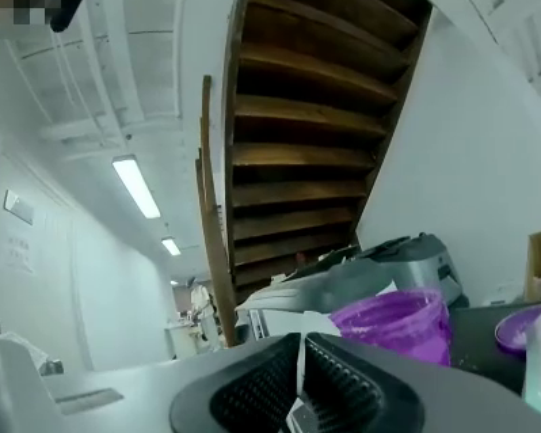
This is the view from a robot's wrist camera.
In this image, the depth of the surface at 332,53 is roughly 103.5cm.
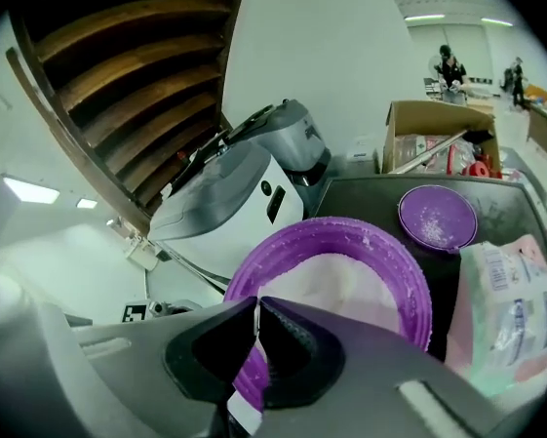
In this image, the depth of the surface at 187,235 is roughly 35.3cm.
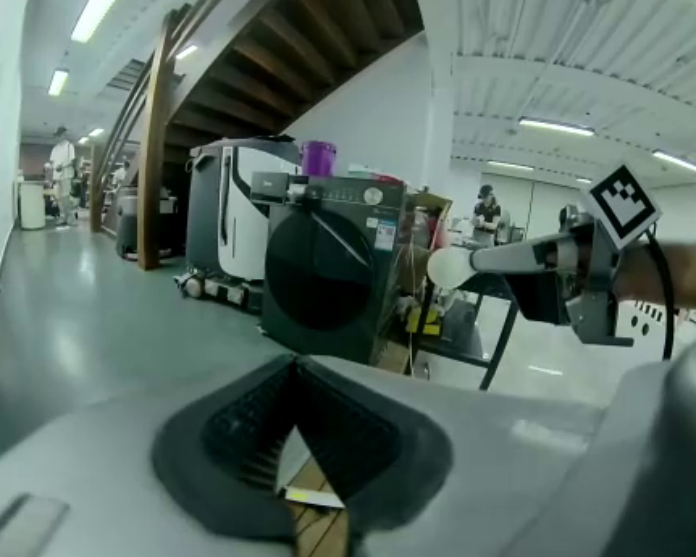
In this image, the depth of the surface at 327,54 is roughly 159.9cm.
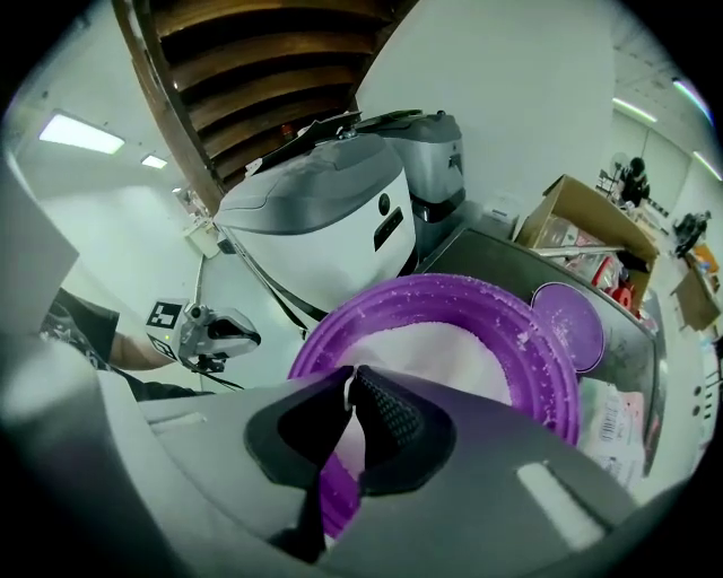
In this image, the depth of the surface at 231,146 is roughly 77.8cm.
